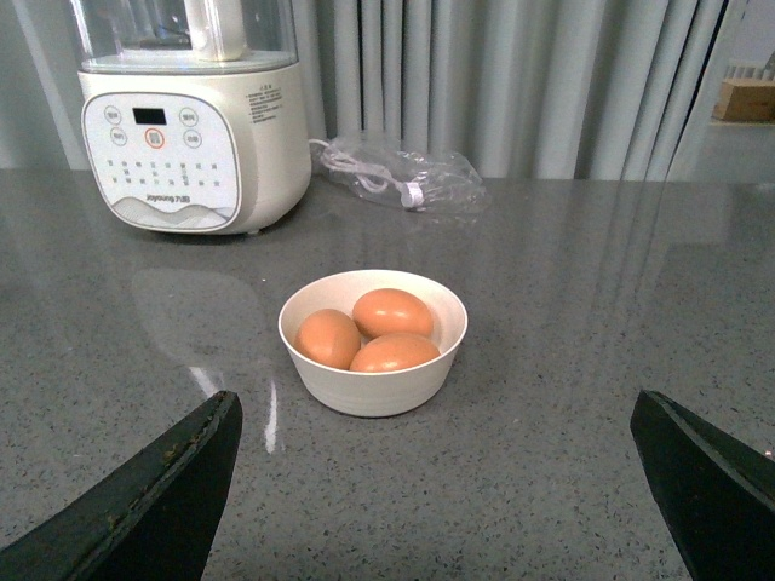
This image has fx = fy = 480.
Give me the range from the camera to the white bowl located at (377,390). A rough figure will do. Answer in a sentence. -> Measured from the camera, the white bowl is 0.27 m away.
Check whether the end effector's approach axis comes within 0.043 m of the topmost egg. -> nope
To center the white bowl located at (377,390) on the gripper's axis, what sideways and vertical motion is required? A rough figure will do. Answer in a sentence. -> Aligning the claw with the white bowl located at (377,390) in the end effector's frame takes 0.01 m left and 0.11 m down.
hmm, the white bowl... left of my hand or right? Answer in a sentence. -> To bring the tool in line with the white bowl, nudge it left.
